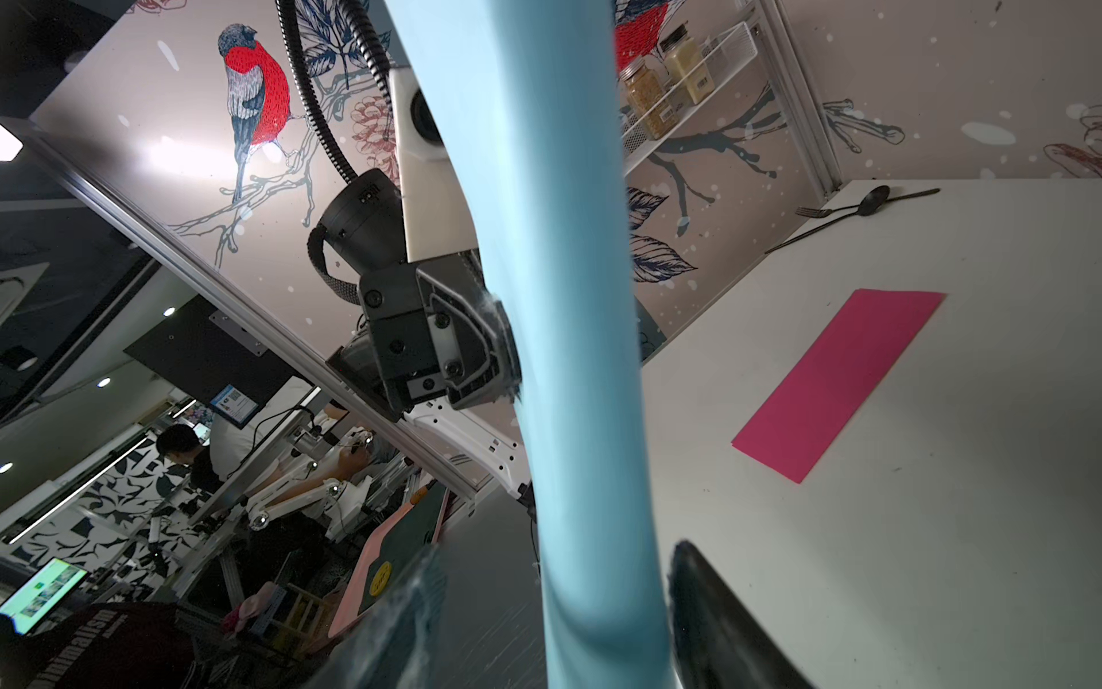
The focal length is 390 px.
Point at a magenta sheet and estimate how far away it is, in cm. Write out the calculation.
Pixel: (835, 382)
Edges: (764, 464), (900, 291)
Span in pixels = sqrt((900 - 764)^2 + (464 - 291)^2) = 220 px
Actual span ≈ 29.9 cm
Depth = focal length * actual span / span in pixels = 390 * 29.9 / 220 = 53.0 cm
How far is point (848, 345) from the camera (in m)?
0.531
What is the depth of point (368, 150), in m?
0.661
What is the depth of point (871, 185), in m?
0.722
